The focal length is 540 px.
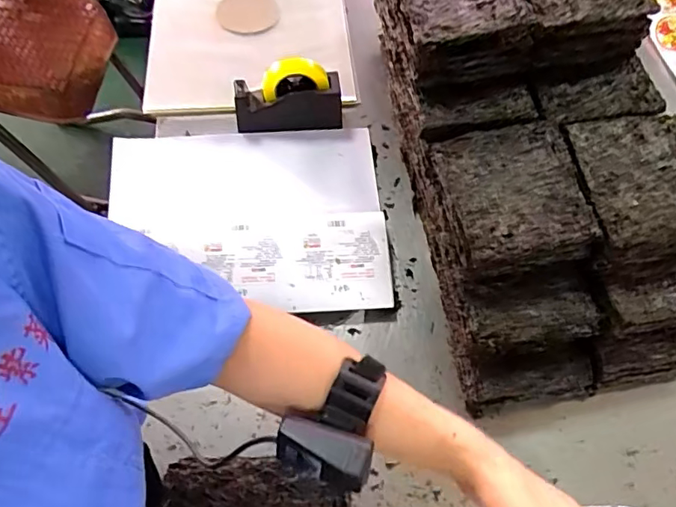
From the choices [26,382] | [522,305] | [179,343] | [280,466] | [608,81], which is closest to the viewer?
[26,382]

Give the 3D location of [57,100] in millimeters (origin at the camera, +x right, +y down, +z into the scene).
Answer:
(-635, -348, 1244)

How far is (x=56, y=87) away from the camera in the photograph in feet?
4.163

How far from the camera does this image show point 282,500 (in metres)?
0.528

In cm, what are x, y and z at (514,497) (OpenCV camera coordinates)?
(12.1, 16.7, 36.1)

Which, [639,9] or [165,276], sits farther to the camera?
[639,9]

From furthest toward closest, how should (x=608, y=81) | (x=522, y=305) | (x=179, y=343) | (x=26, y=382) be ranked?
(x=608, y=81)
(x=522, y=305)
(x=179, y=343)
(x=26, y=382)

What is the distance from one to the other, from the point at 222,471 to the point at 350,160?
0.607 metres

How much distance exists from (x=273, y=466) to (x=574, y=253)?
1.515 ft

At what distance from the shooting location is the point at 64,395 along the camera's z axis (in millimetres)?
268

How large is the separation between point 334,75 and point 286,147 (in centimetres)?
15.6

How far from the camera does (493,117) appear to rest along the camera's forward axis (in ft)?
2.545

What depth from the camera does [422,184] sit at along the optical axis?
0.866m

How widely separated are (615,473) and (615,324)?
22.1cm

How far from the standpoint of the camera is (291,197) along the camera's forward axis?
937 mm

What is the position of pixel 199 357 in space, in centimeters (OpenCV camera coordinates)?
(-9.1, 6.8, 35.6)

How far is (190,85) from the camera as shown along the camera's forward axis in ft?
4.464

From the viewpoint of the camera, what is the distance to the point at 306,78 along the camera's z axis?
941 mm

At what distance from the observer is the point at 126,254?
33.1 cm

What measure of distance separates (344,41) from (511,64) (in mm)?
387

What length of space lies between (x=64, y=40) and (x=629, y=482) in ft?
4.745

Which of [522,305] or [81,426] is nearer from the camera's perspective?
[81,426]

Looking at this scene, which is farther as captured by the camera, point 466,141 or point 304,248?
point 304,248
